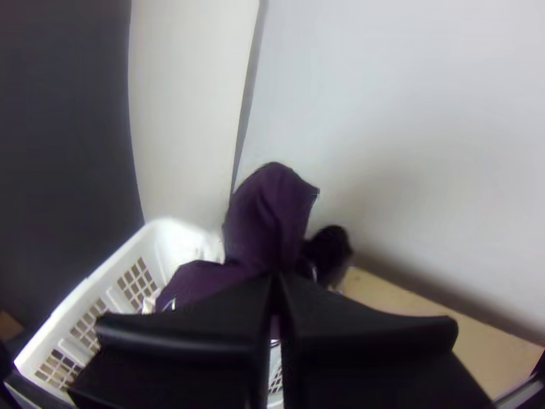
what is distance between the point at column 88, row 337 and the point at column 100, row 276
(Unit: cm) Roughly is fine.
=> 13 centimetres
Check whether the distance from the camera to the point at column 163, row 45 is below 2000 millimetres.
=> yes
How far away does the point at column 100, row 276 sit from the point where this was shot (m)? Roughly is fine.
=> 0.40 metres
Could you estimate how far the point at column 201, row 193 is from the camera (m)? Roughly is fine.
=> 0.99 metres
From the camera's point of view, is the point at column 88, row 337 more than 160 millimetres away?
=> yes
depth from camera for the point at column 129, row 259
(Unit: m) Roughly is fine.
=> 0.46 metres
